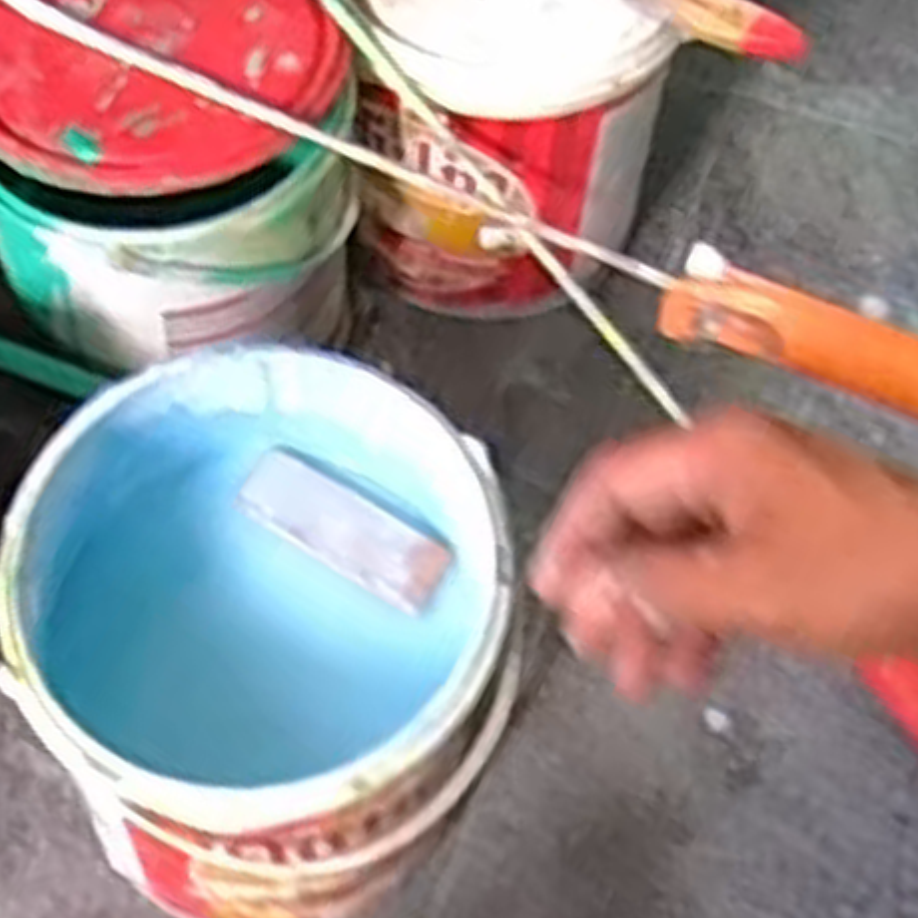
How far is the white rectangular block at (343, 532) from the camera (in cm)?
66.9
